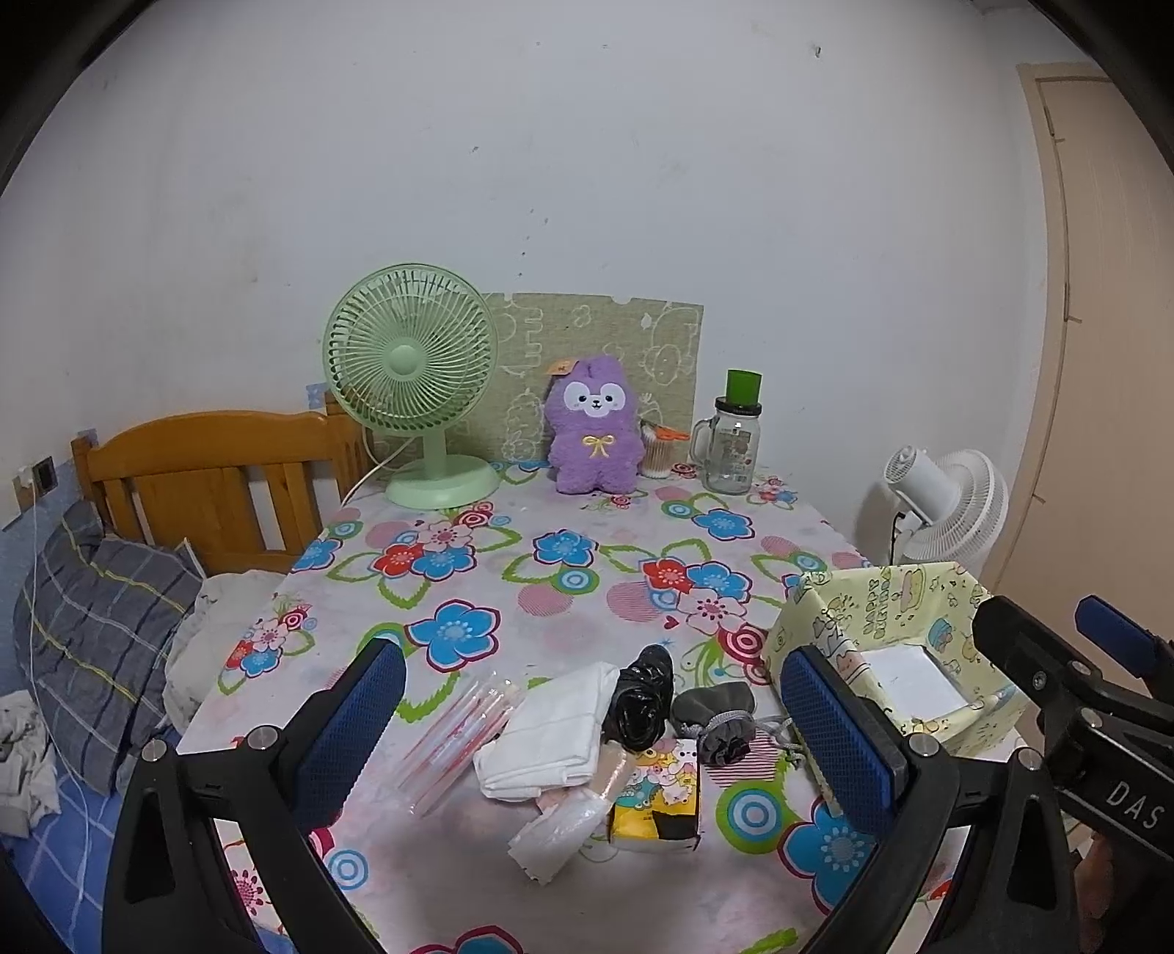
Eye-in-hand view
If a lamp at the camera lit two equally pale objects, which would get more light, the green cap at pixel x=742, y=389 or the crinkled translucent plastic packet at pixel x=555, y=829?
A. the green cap
B. the crinkled translucent plastic packet
B
Trimming the picture from its left side, which would disappear sooner: the green cap at pixel x=742, y=389 or the mint-green plastic desk fan?
A. the green cap
B. the mint-green plastic desk fan
B
Treating the picture as a map oriented with north at the top, which is further south: the fluffy purple plush toy or the crinkled translucent plastic packet at pixel x=555, y=829?
A. the fluffy purple plush toy
B. the crinkled translucent plastic packet
B
